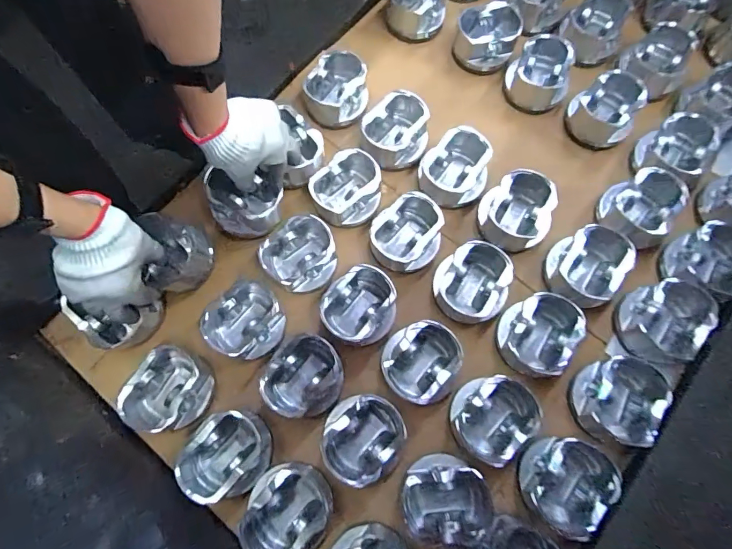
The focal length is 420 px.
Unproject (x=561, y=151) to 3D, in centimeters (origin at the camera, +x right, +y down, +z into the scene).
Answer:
(30.1, -18.9, 63.8)

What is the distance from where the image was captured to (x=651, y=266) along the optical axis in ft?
1.860

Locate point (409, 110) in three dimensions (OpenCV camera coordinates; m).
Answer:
(0.064, -0.237, 0.603)

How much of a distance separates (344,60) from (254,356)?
448 mm

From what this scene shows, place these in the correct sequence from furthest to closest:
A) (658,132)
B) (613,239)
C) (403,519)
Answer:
1. (658,132)
2. (613,239)
3. (403,519)

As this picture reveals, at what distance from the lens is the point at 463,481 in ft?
1.593

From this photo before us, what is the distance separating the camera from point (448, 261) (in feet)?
1.755

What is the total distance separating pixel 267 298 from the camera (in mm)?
553

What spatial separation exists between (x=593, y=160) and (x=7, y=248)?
779 mm

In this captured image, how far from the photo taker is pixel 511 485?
48.8cm

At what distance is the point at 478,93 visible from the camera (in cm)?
67.8

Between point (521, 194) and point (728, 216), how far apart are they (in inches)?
10.43

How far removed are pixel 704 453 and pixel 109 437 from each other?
748 millimetres

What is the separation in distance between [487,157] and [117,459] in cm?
58.9

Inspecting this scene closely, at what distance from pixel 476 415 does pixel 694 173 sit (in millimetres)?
441

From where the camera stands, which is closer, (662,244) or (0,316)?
(0,316)

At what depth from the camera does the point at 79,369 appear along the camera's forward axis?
0.534 m

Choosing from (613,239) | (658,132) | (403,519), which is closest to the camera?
(403,519)

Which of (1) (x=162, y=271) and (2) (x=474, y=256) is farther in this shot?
(2) (x=474, y=256)

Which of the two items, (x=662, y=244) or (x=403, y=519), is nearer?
(x=403, y=519)

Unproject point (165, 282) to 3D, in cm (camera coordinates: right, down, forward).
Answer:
(-24.6, 1.0, 51.5)

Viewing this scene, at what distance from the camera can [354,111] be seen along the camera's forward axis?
627 mm

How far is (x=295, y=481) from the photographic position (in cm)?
48.3
